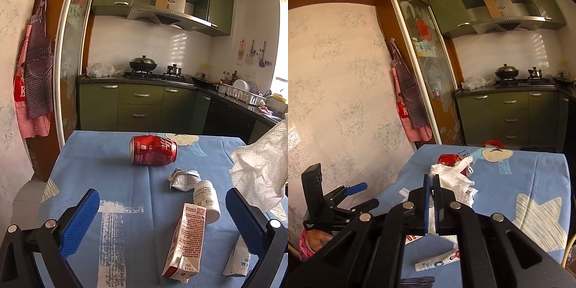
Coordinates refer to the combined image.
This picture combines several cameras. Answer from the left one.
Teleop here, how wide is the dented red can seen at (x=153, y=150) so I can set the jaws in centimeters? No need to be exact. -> 7 centimetres
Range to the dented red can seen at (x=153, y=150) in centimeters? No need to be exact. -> 36 centimetres
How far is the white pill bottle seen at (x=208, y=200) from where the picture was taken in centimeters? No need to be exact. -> 25 centimetres
